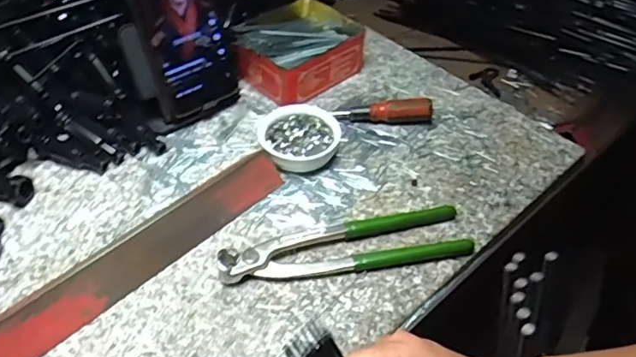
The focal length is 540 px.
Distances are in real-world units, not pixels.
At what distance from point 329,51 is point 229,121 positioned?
13.5 cm

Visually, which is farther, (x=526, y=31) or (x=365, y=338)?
(x=526, y=31)

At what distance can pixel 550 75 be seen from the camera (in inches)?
25.22

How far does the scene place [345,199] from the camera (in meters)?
0.477

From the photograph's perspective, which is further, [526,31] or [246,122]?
[526,31]

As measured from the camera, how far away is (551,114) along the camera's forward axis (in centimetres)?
61.5

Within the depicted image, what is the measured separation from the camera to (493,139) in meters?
0.542

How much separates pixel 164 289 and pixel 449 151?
291 millimetres

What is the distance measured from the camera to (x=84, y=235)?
1.436 ft

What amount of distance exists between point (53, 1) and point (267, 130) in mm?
245

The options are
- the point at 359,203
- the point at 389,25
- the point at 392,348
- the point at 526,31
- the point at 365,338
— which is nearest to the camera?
the point at 392,348

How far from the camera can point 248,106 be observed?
55.8 cm

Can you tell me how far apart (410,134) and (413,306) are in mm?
195

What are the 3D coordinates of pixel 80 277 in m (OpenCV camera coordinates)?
(-0.169, 0.071, 0.386)

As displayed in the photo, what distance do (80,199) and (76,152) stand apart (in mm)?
48

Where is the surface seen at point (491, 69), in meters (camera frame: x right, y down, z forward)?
(0.212, -0.133, 0.669)

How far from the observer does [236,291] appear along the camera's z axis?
1.336 feet

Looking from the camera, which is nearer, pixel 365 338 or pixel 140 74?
pixel 365 338

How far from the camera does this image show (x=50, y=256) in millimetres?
424

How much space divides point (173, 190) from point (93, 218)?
6.9 centimetres

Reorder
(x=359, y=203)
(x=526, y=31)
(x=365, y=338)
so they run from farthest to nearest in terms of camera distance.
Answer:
(x=526, y=31) → (x=359, y=203) → (x=365, y=338)

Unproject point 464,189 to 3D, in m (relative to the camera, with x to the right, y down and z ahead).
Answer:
(0.132, 0.010, 0.493)

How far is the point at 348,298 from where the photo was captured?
1.340ft
